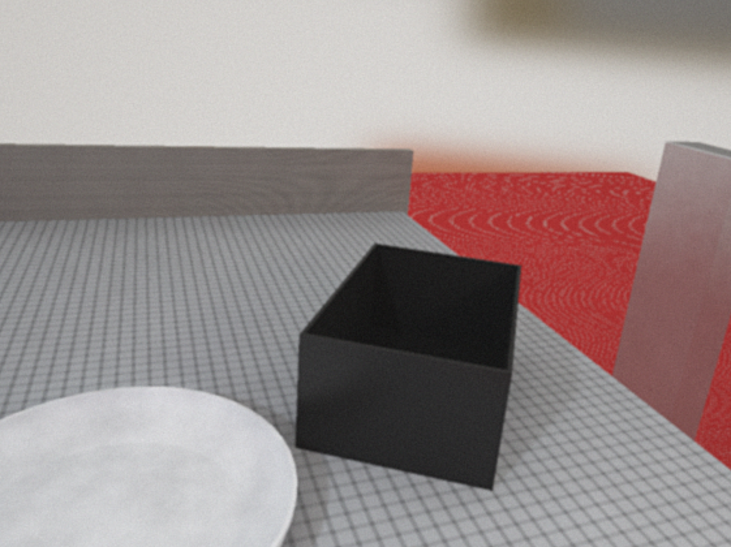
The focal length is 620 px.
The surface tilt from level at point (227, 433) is 32 deg.
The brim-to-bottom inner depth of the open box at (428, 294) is 4 in.
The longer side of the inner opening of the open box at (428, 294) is 9 in.
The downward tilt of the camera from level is 22 deg.
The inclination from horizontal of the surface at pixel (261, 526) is 24 deg.
